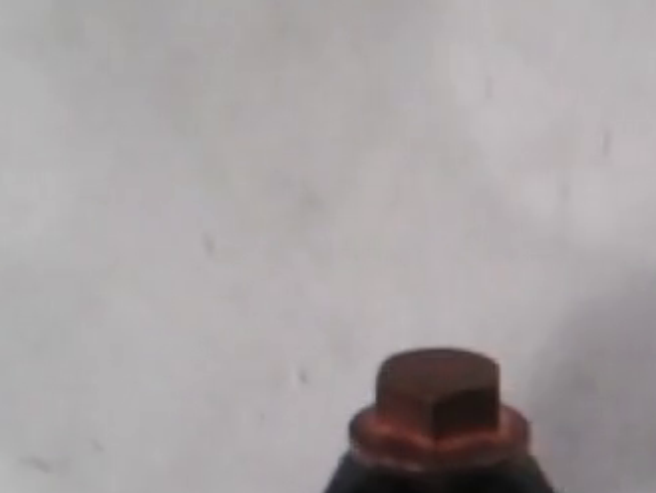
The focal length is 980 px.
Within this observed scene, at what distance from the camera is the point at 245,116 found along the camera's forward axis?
17.2 cm

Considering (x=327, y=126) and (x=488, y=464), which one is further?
(x=327, y=126)

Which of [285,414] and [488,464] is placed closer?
[488,464]

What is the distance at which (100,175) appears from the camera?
0.175m

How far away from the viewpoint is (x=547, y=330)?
165mm

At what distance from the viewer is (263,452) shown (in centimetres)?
17.1

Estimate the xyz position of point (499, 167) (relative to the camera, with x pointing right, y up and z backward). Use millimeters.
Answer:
(30, 14, -167)

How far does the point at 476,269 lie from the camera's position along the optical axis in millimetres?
167

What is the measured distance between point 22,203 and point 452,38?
8.0 cm

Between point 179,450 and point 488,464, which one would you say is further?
point 179,450

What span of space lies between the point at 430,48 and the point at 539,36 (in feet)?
0.062

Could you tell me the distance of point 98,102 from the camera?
176 millimetres

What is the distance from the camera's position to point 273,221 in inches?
6.75

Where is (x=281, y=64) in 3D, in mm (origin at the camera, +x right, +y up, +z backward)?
(-8, 31, -172)

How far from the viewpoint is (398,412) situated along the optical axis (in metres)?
0.104

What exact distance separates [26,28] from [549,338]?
105mm
